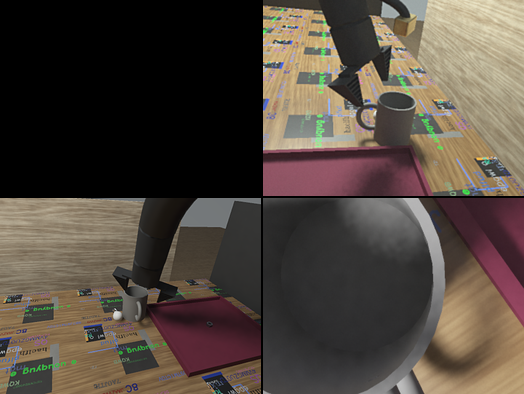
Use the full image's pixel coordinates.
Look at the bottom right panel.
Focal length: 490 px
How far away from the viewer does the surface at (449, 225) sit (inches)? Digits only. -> 8.3
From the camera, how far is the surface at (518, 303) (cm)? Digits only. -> 19.4
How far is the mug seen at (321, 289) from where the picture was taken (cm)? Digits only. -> 21.2
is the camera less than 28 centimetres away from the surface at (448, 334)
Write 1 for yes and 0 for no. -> 1
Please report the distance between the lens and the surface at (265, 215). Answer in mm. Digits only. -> 169
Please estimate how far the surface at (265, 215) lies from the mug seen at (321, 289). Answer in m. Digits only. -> 0.052
